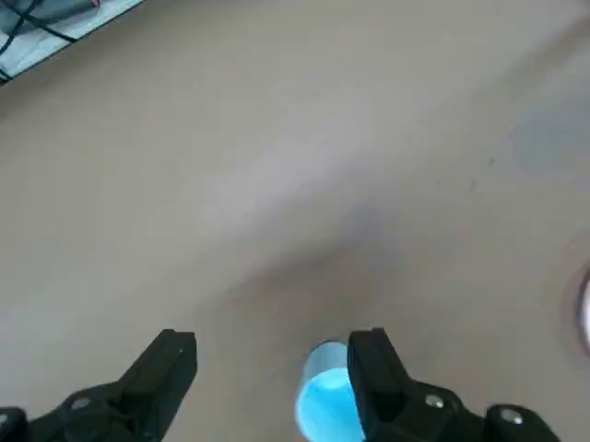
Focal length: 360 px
**Question:** How far away does the cup near [324, 406] sit from the point where this was shot? Roughly is fine.
**Answer:** That's 36 centimeters.

**Question:** Where along the depth axis is point [230, 251], counting from the camera? Roughly is fine.
**Answer:** Looks like 38 centimeters.

**Question:** What is the depth value of point [402, 183]? Roughly is fine.
**Answer:** Roughly 38 centimeters from the viewpoint.

